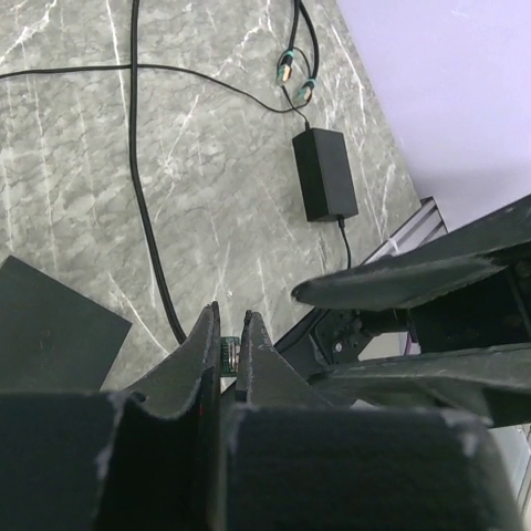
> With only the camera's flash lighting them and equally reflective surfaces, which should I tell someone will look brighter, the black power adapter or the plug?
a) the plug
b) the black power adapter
a
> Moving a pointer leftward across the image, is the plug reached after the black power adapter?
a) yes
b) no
a
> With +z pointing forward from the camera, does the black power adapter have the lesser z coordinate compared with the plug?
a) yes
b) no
b
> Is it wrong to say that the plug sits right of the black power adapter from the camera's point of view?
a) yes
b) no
a
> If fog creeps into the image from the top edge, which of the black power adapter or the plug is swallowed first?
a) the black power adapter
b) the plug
a
